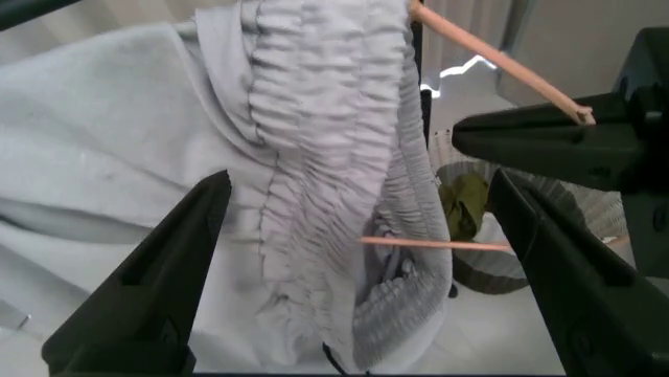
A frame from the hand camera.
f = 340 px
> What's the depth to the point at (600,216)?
87.0 centimetres.
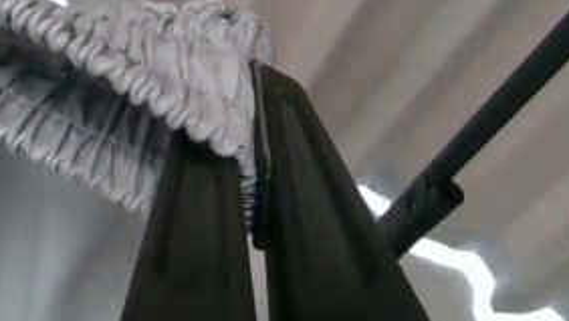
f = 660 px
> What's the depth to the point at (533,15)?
110.1 centimetres.
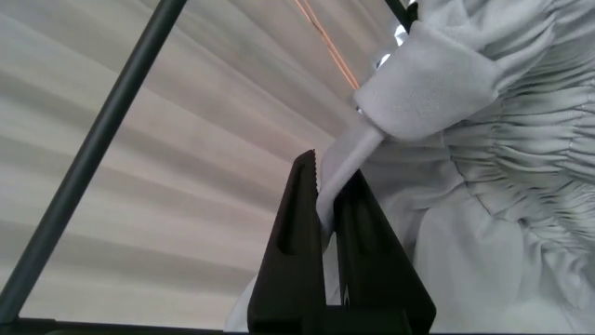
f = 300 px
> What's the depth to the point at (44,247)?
34.0 centimetres.
